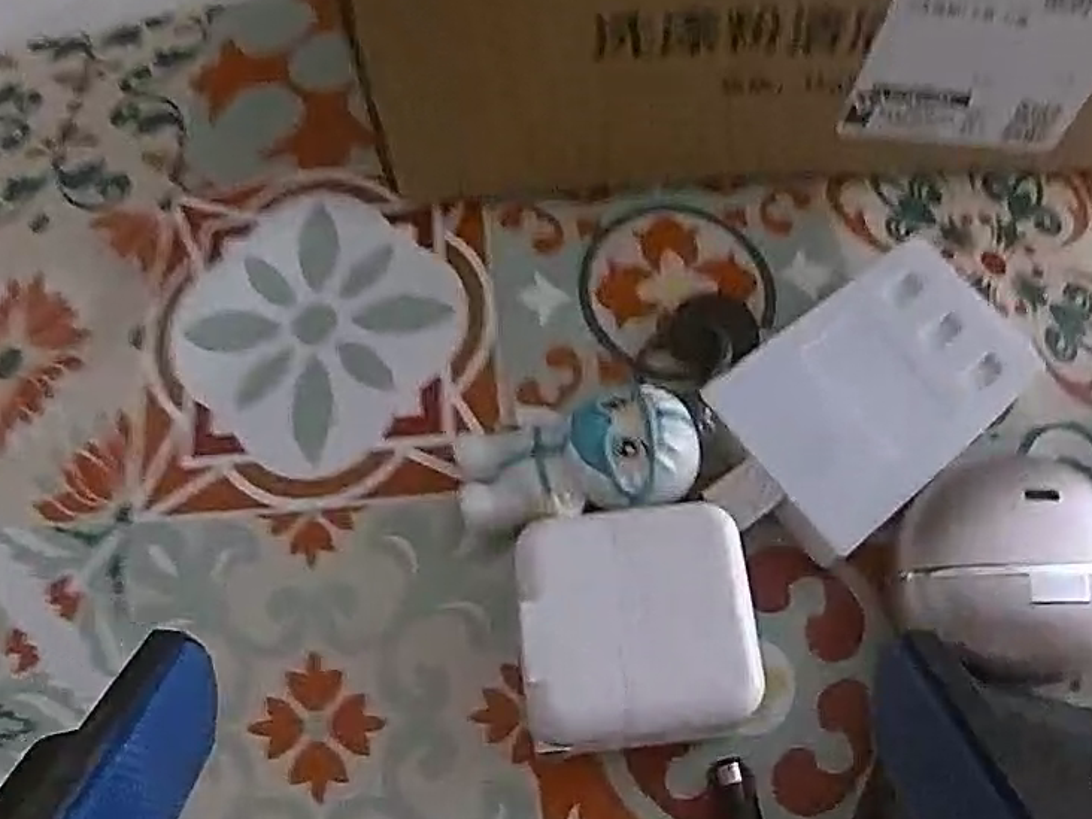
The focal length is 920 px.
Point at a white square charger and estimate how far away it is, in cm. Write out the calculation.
Position in the image: (643, 628)
Edge pixels: (520, 641), (756, 615)
Size in pixels = √((756 − 520)² + (641 − 615)²) = 237 px
Actual size ≈ 4.4 cm
Distance = focal length × actual size ÷ size in pixels = 920 × 4.4 ÷ 237 = 17.1 cm
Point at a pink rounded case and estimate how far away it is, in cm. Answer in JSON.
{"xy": [1016, 576], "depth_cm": 16.4}
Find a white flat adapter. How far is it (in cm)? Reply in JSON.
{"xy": [867, 397], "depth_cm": 19.7}
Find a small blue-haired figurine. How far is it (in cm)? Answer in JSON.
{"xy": [613, 449], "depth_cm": 18.7}
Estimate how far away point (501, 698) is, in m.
0.187
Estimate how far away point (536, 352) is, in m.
0.225
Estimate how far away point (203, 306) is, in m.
0.234
